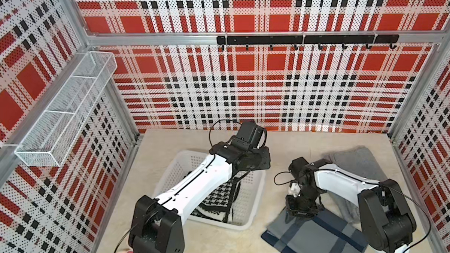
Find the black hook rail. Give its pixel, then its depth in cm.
(296, 40), 90.0 cm
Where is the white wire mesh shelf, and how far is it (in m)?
(48, 142), 0.697 m
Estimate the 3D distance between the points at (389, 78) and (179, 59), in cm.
80.5
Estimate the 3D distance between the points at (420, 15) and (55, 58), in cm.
112.0
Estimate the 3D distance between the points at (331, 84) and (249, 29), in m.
0.40
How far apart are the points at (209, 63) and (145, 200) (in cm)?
66.3
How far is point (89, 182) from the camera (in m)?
0.95
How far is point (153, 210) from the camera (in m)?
0.53
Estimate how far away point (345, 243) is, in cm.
88.9
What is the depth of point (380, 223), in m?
0.55
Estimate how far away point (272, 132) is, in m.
1.27
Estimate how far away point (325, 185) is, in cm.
71.0
